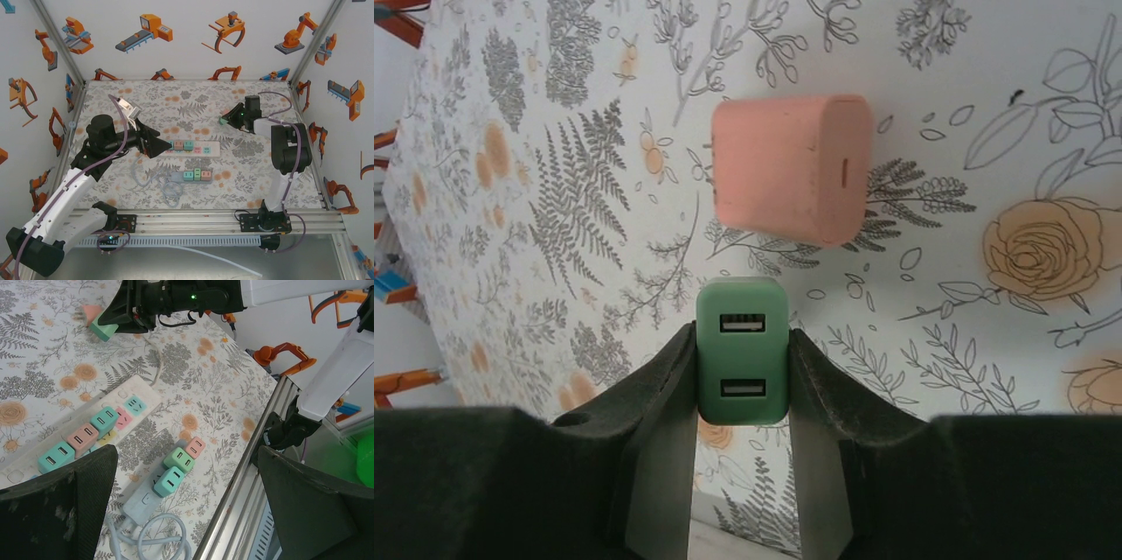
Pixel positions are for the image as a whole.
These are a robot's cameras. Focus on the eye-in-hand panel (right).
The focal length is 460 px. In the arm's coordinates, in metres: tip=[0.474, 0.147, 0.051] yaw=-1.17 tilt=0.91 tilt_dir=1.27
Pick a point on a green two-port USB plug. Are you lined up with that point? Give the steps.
Green two-port USB plug: at (741, 353)
Going straight down, the gripper lands at: (810, 308)
Offset right in the image ≈ 0.013 m (measured in the arm's xy plane; from this camera angle, the point appears left of the landing spot)
Offset up in the image ≈ 0.004 m
Image right, in the arm's axes = (cos(yaw), sin(yaw)) = (cos(-1.17), sin(-1.17)) = (0.390, -0.921)
Image up, in the arm's axes = (-sin(yaw), cos(yaw)) = (0.921, 0.390)
Move = offset right * image right + offset up * image up = 0.013 * (0.390, -0.921) + 0.004 * (0.921, 0.390) = (0.009, -0.010) m
Goal = tip + move = (0.474, 0.147) + (0.009, -0.010) = (0.483, 0.137) m
Length of the move = sqrt(0.009^2 + (-0.010)^2) = 0.013 m
Lined up (within 0.02 m)? 0.013 < 0.02, so yes
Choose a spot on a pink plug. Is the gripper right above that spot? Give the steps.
Pink plug: at (791, 168)
Going straight down, the gripper lands at: (810, 308)
Offset right in the image ≈ 0.013 m (measured in the arm's xy plane; from this camera angle, the point appears left of the landing spot)
Offset up in the image ≈ 0.053 m
Image right, in the arm's axes = (cos(yaw), sin(yaw)) = (cos(-1.17), sin(-1.17)) = (0.390, -0.921)
Image up, in the arm's axes = (-sin(yaw), cos(yaw)) = (0.921, 0.390)
Move = offset right * image right + offset up * image up = 0.013 * (0.390, -0.921) + 0.053 * (0.921, 0.390) = (0.054, 0.009) m
Goal = tip + move = (0.474, 0.147) + (0.054, 0.009) = (0.528, 0.156) m
Length of the move = sqrt(0.054^2 + 0.009^2) = 0.055 m
Lined up (within 0.02 m)? 0.055 >= 0.02, so no
